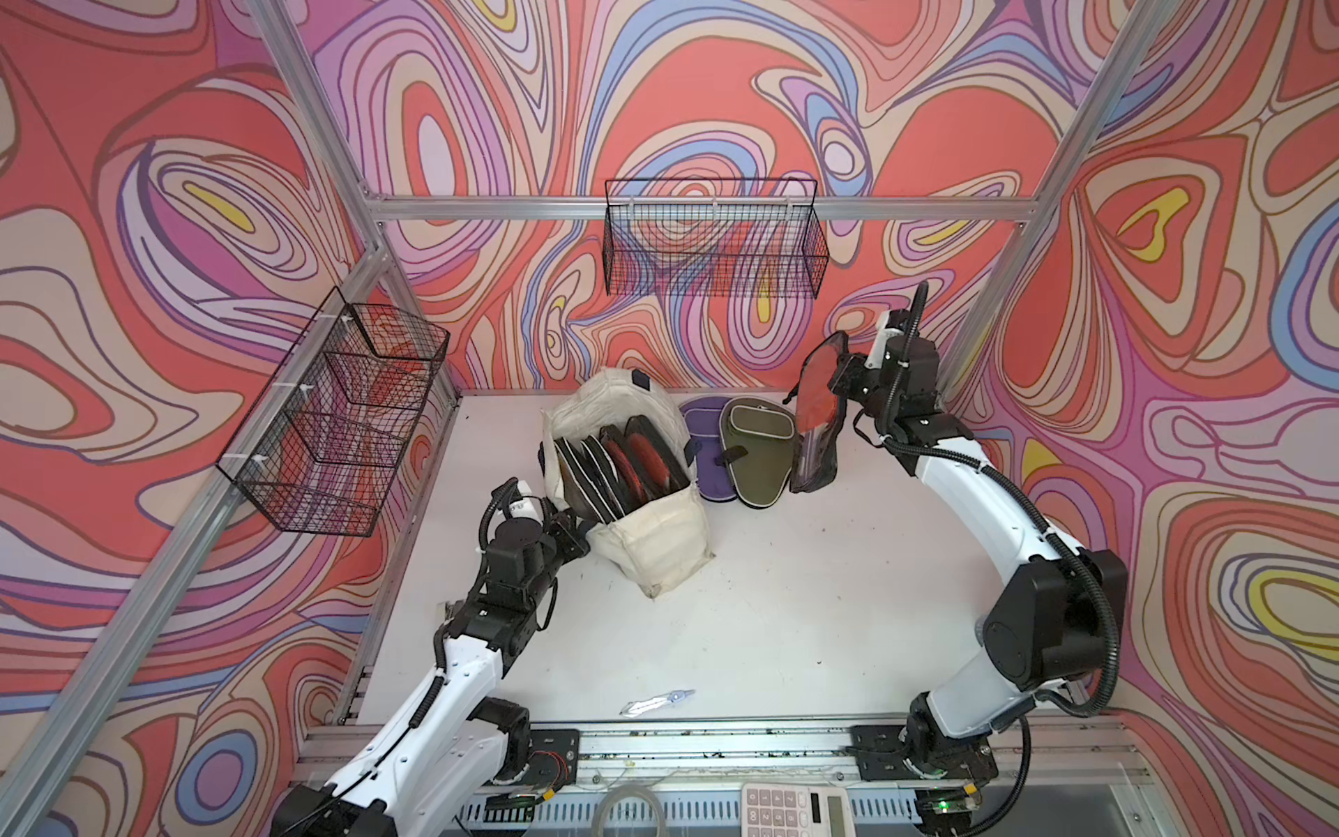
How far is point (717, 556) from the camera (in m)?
0.951
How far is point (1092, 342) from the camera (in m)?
0.811
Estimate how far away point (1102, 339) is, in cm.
79.2
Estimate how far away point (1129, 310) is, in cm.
74.3
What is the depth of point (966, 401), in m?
1.170
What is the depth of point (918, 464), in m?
0.612
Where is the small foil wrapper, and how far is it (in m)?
(637, 707), 0.793 m
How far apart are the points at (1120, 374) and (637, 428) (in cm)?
76.1
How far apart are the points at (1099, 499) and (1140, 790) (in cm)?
41.6
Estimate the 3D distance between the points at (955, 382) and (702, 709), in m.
0.936
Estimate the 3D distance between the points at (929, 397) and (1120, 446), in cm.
36.2
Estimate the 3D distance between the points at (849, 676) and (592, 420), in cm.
62.0
